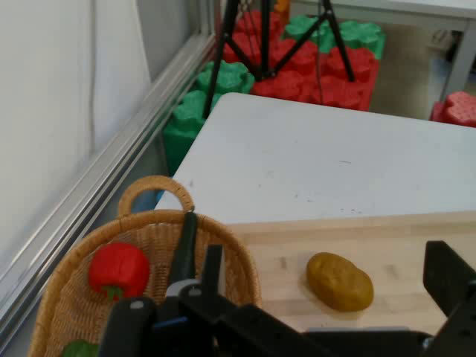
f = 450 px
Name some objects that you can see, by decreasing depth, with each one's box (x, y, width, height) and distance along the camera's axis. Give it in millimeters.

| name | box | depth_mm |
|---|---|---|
| green plastic block | [284, 16, 102, 44] | 1467 |
| red plastic block | [223, 33, 38, 32] | 1311 |
| red plastic block | [270, 39, 48, 37] | 1279 |
| black tripod | [203, 0, 152, 118] | 1222 |
| red plastic block | [309, 76, 55, 34] | 1195 |
| red plastic block | [251, 71, 59, 31] | 1193 |
| green plastic block | [196, 60, 58, 34] | 1172 |
| green plastic block | [163, 90, 58, 86] | 1053 |
| red plastic block | [431, 91, 45, 36] | 1037 |
| white table | [174, 94, 302, 130] | 856 |
| wooden cutting board | [230, 212, 246, 122] | 672 |
| wicker basket | [28, 176, 233, 181] | 584 |
| red bell pepper | [89, 242, 60, 58] | 575 |
| brown potato | [306, 252, 68, 60] | 574 |
| dark green cucumber | [169, 211, 29, 75] | 565 |

